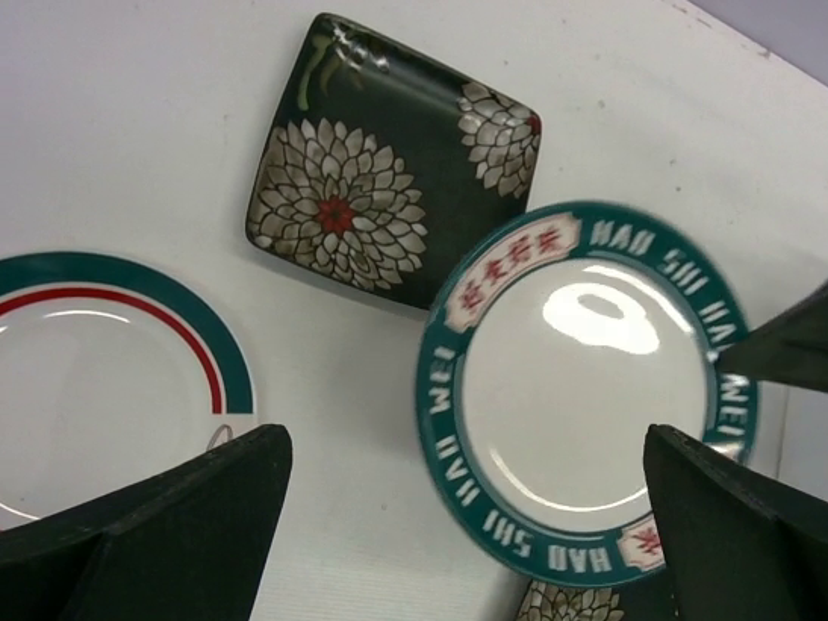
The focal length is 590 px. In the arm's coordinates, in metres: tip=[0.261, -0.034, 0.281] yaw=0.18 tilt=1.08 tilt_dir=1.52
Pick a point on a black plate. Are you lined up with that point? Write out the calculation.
Black plate: at (398, 159)
Where the gripper would land if it went straight down: (319, 452)
Offset right in the image ~ 0.050 m
Offset up in the image ~ 0.219 m
Image right, in the arm's axes = (cos(yaw), sin(yaw)) = (cos(0.18), sin(0.18)) = (0.984, 0.179)
Image up, in the arm's axes = (-sin(yaw), cos(yaw)) = (-0.179, 0.984)
Move = offset right * image right + offset up * image up = 0.050 * (0.984, 0.179) + 0.219 * (-0.179, 0.984) = (0.010, 0.224) m
Goal = tip + move = (0.261, -0.034) + (0.010, 0.224) = (0.271, 0.190) m
Length of the move = sqrt(0.010**2 + 0.224**2) = 0.224 m
Lined up (within 0.02 m)? 0.224 >= 0.02, so no
